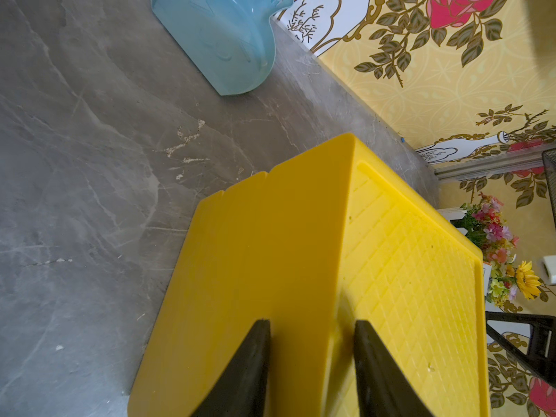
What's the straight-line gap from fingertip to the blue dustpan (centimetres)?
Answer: 35.3 cm
